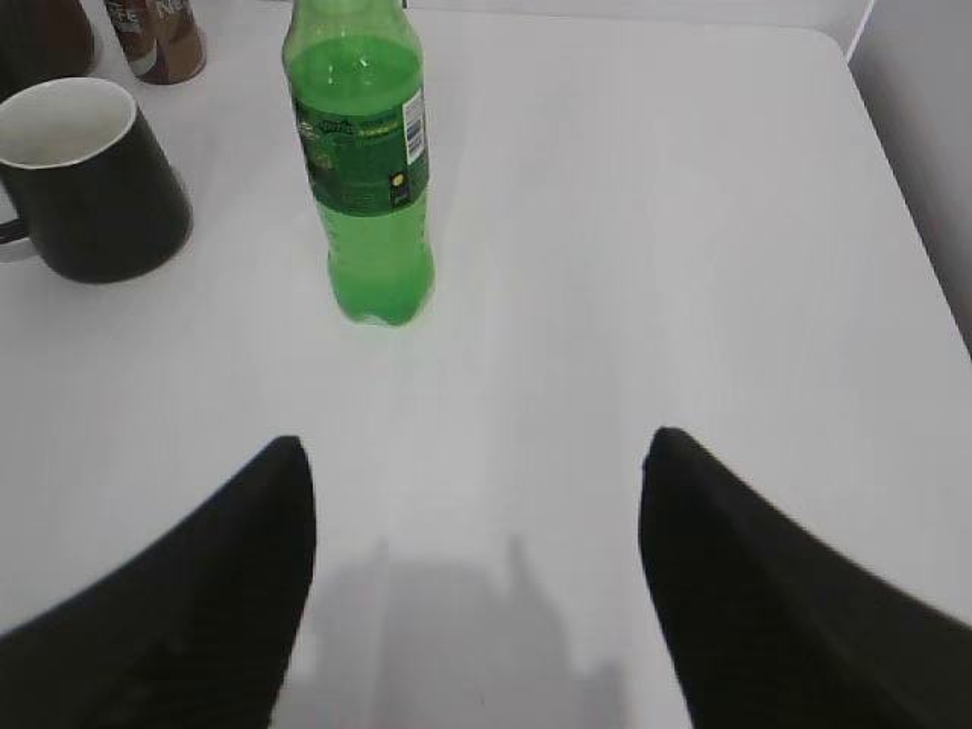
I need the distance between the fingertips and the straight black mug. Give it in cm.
33.7 cm
